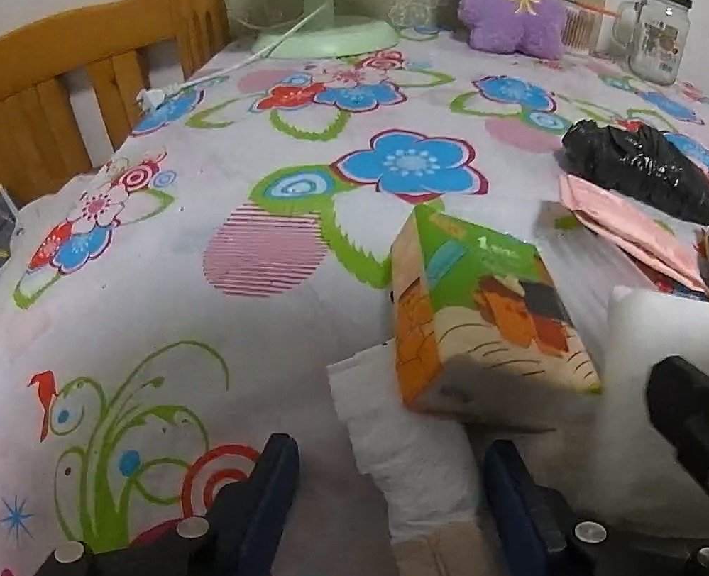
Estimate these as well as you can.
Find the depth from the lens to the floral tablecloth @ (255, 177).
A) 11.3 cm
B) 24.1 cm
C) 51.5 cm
B) 24.1 cm
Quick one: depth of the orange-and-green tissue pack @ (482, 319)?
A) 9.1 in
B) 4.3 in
B) 4.3 in
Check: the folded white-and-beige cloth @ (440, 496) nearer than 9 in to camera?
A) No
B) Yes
B) Yes
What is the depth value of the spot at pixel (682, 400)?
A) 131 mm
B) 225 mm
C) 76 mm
C) 76 mm
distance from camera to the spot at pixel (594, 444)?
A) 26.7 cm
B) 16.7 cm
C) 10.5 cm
C) 10.5 cm
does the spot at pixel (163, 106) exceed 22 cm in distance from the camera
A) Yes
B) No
A) Yes
